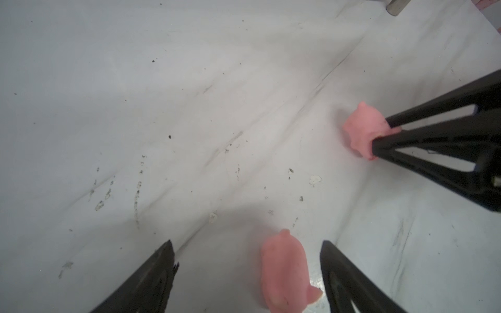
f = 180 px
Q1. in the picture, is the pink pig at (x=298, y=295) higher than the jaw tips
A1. No.

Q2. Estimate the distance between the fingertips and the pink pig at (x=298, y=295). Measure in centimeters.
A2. 3.7 centimeters.

